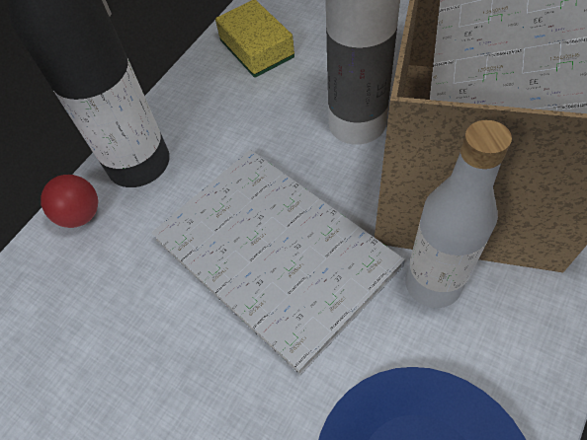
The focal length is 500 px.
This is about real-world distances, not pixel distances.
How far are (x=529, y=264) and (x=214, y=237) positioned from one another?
0.346 meters

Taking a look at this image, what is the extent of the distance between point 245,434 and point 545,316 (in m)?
0.327

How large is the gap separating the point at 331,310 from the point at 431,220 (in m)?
0.153

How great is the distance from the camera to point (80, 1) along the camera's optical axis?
0.465 m

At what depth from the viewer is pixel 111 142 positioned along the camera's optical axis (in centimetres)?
58.2

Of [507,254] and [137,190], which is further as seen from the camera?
[137,190]

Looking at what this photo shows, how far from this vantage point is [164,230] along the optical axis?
1.941 feet

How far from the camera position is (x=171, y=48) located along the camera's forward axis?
7.002ft

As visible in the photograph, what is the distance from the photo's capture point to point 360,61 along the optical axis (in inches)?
21.75

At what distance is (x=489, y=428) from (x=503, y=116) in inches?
10.79

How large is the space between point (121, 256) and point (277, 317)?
216 millimetres

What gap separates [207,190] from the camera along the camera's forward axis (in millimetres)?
619

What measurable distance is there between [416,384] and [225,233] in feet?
0.869

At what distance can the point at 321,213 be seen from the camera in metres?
0.587

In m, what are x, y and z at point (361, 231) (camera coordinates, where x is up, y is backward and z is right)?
(-0.013, -0.569, 0.076)

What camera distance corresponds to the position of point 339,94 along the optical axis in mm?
603

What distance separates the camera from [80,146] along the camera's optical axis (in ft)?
6.147

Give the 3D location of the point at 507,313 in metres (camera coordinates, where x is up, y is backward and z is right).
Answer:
(-0.097, -0.523, 0.221)

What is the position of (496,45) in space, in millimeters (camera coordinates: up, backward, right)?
(161, -487, 188)
